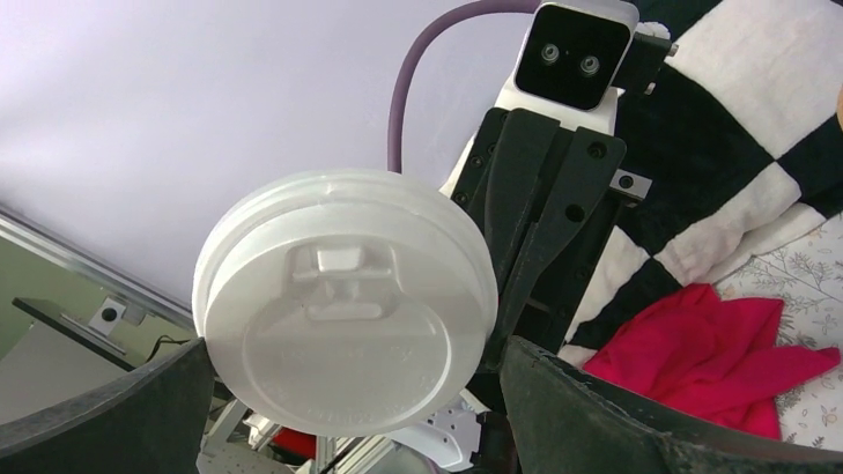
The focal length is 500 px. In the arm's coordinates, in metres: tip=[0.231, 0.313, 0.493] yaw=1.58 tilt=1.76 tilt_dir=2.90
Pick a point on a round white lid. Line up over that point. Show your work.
Round white lid: pixel (345, 301)
Spot straight below the gripper: (355, 344)
Gap right in the picture ≈ 0.018 m
Gap up in the picture ≈ -0.012 m (measured in the arm's xy plane; from this camera angle, the point appears above the landing spot)
Picture right, in the arm's axes = (cos(yaw), sin(yaw)) = (cos(1.58), sin(1.58)) = (-0.009, 1.000)
Picture up, in the arm's axes = (-sin(yaw), cos(yaw)) = (-1.000, -0.009)
Move = gap right × picture right + gap up × picture up = 0.018 × (-0.009, 1.000) + (-0.012) × (-1.000, -0.009) = (0.012, 0.018) m
Target = tip + move = (0.231, 0.313) + (0.012, 0.018) = (0.243, 0.331) m
Length of the move = √(0.012² + 0.018²) = 0.022 m
Lined up already (within 0.02 m)? 0.022 ≥ 0.02, so no
